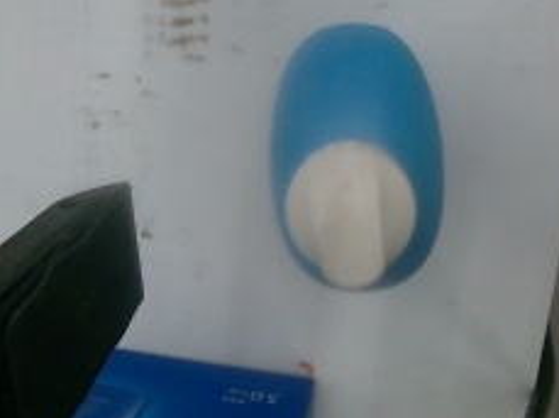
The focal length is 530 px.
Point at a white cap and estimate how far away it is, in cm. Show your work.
Location: (350, 206)
Edge pixels: (305, 164), (396, 256)
Apparent size = sqrt((396 - 305)^2 + (256 - 164)^2) = 129 px
True size ≈ 3.2 cm
Distance from the camera = focal length * true size / apparent size = 530 * 3.2 / 129 = 13.1 cm
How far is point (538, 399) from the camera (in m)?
0.333
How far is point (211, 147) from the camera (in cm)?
32.8
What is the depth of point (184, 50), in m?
0.318
